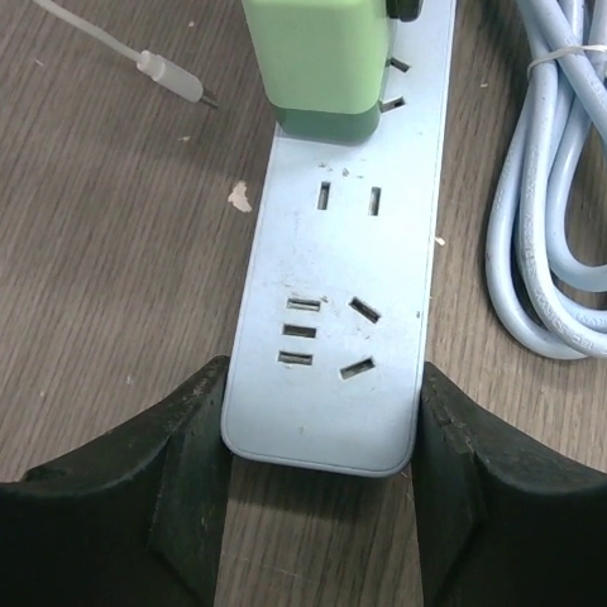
Hey, if I nudge the gripper 0.46 inches forward, are the fingertips going to end up past the green adapter?
A: Yes
B: No
B
The green adapter remains still. In the picture, must the power strip travel down or up to get to it?
A: down
B: up
B
